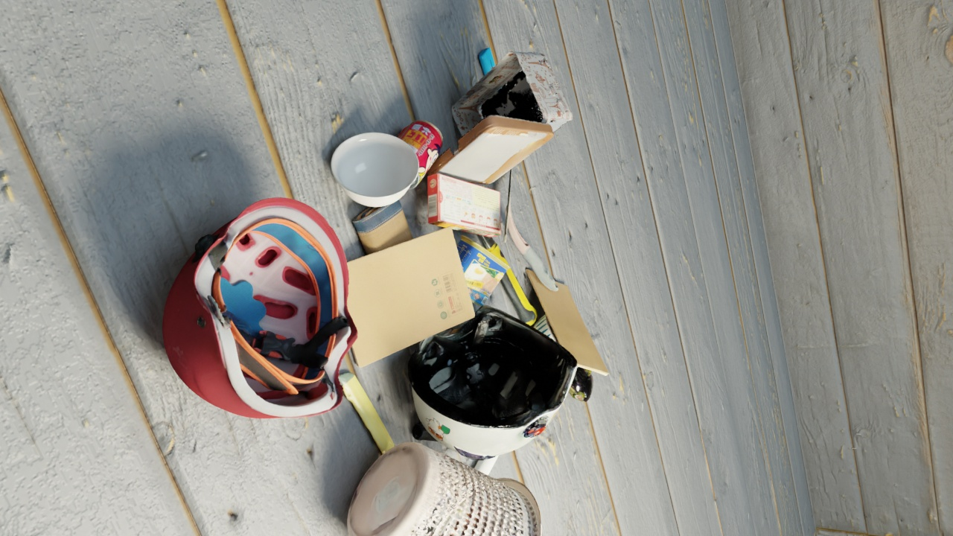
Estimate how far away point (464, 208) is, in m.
1.089
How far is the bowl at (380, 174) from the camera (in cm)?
95.2
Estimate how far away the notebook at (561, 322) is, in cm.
131.4
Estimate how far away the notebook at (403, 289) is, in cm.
98.9
